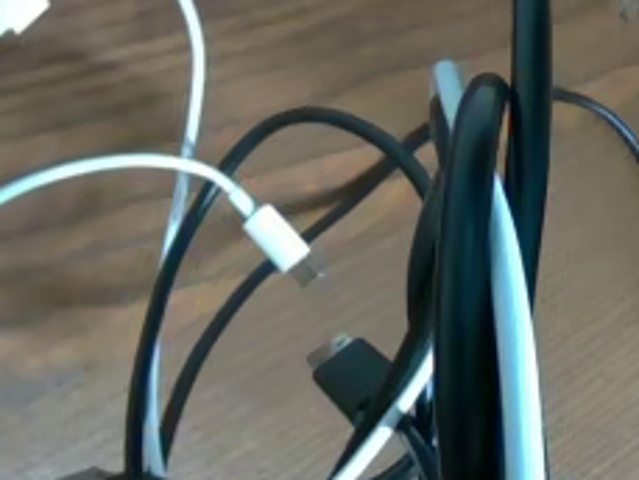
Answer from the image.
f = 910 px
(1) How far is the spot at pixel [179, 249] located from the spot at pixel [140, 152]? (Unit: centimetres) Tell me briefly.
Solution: Close to 3.5cm.
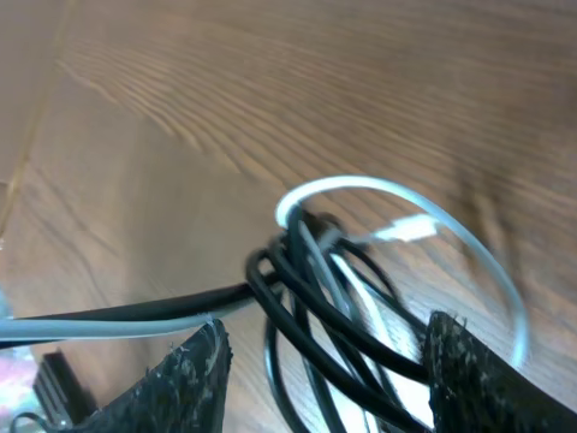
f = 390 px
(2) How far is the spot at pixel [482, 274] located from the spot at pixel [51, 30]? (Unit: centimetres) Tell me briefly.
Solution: Close to 85.2cm.
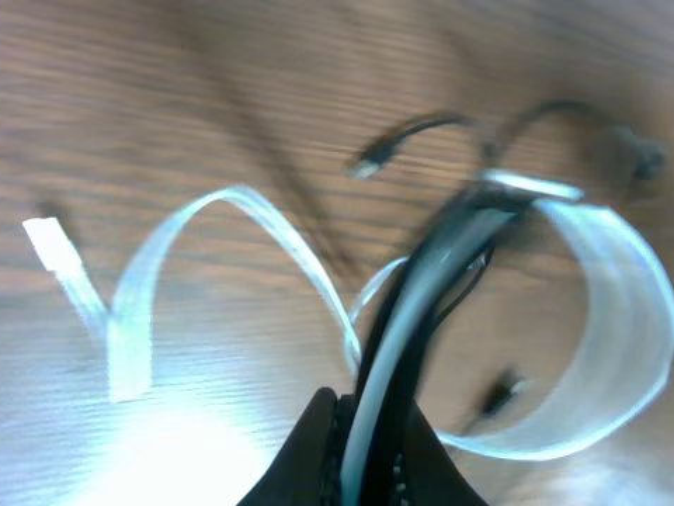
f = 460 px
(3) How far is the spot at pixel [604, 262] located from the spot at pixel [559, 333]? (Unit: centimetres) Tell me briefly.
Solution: Close to 7.9cm.
